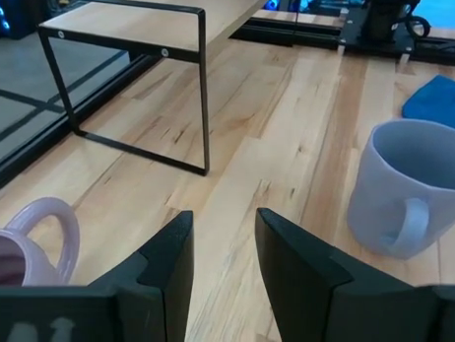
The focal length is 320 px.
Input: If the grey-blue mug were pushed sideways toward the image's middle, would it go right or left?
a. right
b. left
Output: b
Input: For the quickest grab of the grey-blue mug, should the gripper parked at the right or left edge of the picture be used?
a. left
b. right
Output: b
